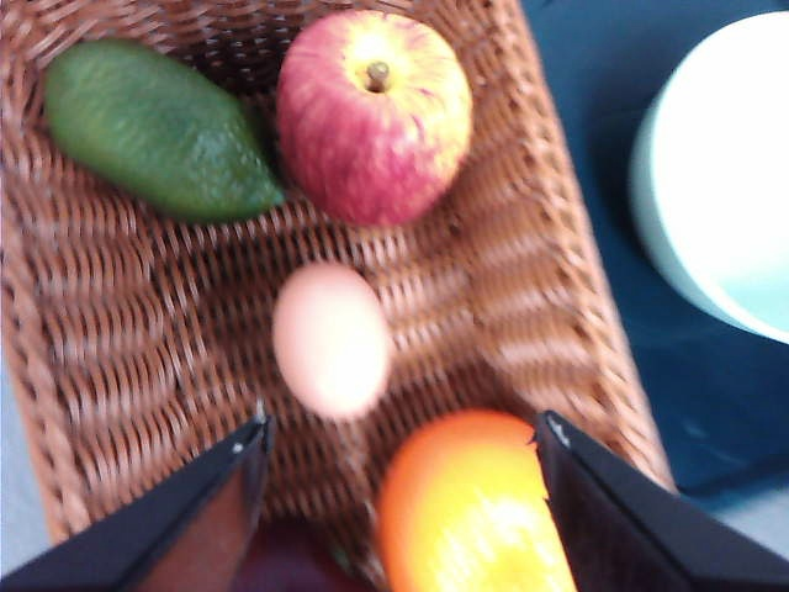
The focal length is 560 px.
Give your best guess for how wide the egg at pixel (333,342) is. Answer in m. 0.043 m
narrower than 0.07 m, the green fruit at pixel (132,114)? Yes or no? yes
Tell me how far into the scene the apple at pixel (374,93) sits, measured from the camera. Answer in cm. 18.3 cm
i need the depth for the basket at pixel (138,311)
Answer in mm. 217 mm
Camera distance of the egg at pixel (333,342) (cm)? 20.0 cm
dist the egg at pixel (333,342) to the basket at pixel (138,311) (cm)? 8.0 cm
